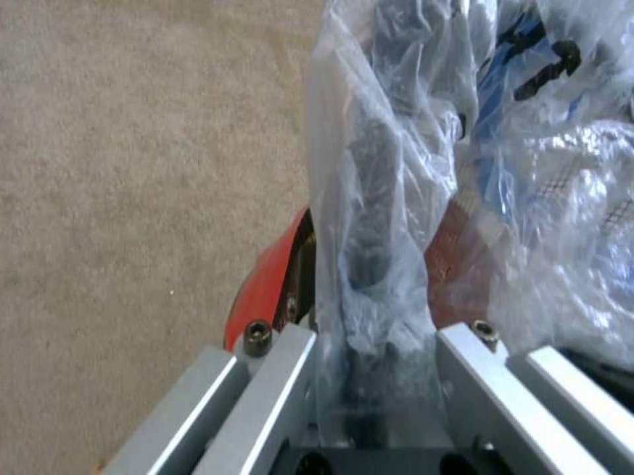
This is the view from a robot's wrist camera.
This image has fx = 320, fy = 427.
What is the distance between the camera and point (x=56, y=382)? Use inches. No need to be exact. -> About 14 inches.
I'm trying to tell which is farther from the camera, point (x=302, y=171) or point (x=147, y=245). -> Point (x=302, y=171).
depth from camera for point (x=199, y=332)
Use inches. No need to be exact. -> About 18 inches.
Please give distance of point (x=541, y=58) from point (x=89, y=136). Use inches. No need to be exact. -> About 22 inches.
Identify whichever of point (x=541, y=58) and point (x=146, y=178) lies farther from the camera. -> Point (x=146, y=178).
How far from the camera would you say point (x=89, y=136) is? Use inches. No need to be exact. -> About 19 inches.
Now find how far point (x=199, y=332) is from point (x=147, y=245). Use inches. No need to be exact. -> About 5 inches.
